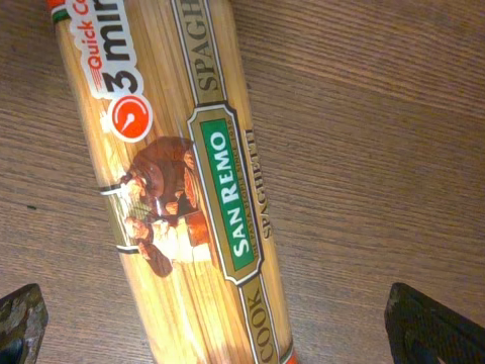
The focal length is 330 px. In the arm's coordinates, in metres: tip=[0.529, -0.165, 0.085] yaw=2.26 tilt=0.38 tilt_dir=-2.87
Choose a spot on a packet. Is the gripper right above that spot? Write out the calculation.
Packet: at (191, 192)
Going straight down, the gripper lands at: (201, 254)
Error right in the image: about -0.004 m
Error up in the image: about 0.027 m
Image right, in the arm's axes = (cos(yaw), sin(yaw)) = (cos(2.26), sin(2.26)) = (-0.636, 0.772)
Image up, in the arm's axes = (-sin(yaw), cos(yaw)) = (-0.772, -0.636)
Move = error right * image right + error up * image up = -0.004 * (-0.636, 0.772) + 0.027 * (-0.772, -0.636) = (-0.018, -0.020) m
New position = tip + move = (0.529, -0.165) + (-0.018, -0.020) = (0.511, -0.185) m
Distance to move = sqrt((-0.018)^2 + (-0.020)^2) = 0.027 m
Lined up (within 0.02 m)? 0.027 >= 0.02, so no
